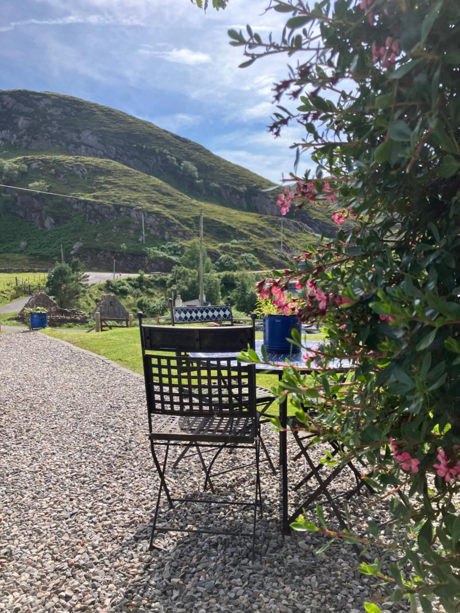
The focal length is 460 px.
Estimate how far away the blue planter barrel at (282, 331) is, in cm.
291.6
